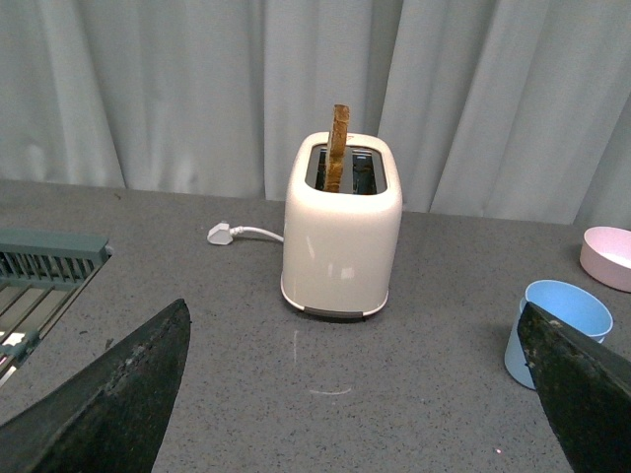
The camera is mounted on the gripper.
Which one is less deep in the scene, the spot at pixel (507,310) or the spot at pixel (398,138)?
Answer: The spot at pixel (507,310).
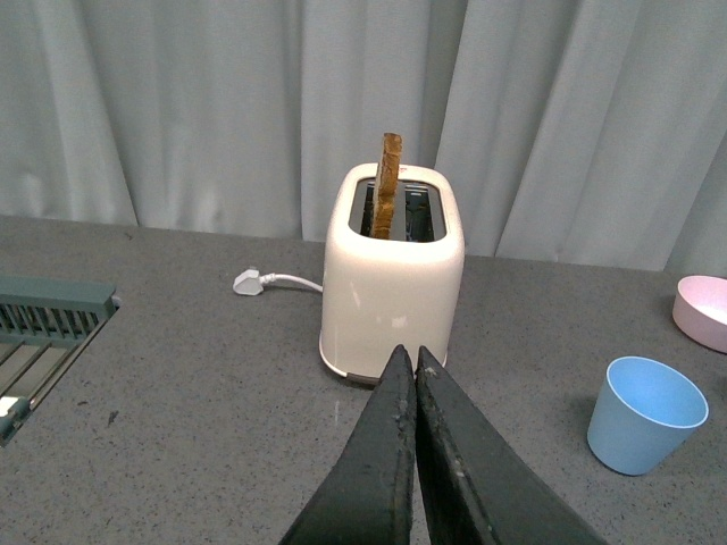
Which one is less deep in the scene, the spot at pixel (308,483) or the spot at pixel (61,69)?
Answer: The spot at pixel (308,483).
